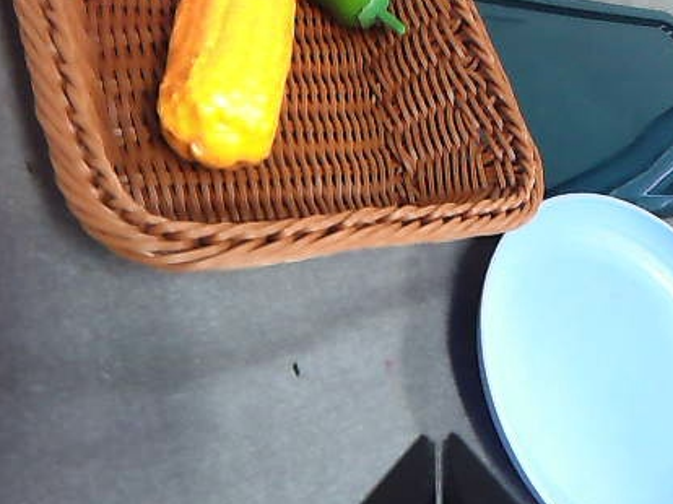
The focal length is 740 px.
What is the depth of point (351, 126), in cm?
35.6
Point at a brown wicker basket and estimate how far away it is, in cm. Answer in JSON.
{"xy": [403, 147], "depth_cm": 36.0}
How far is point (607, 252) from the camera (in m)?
0.429
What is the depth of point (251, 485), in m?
0.276
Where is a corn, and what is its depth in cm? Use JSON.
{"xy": [226, 72], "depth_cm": 26.8}
